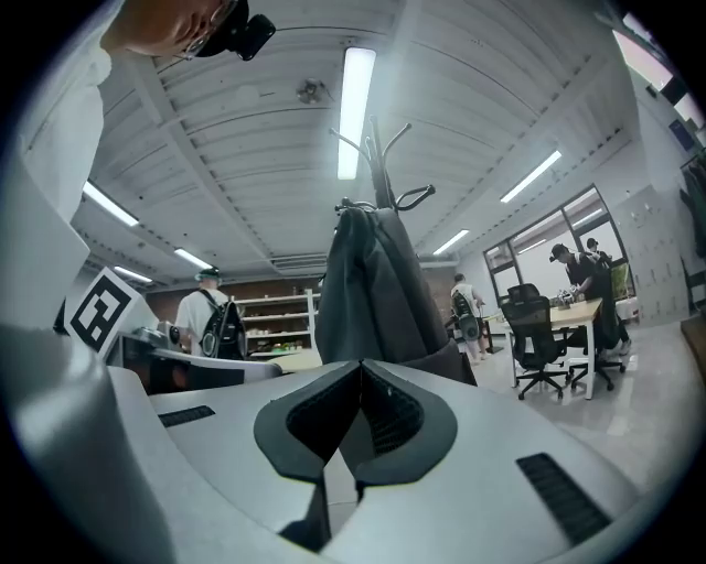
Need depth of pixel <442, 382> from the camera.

7.4 centimetres

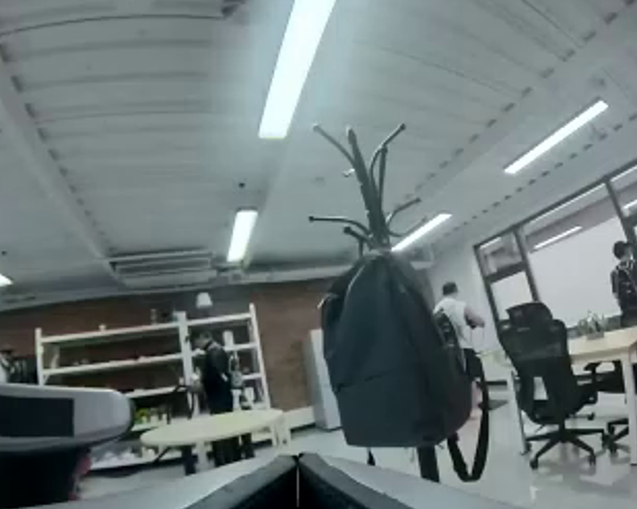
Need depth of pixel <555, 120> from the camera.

259.8 centimetres

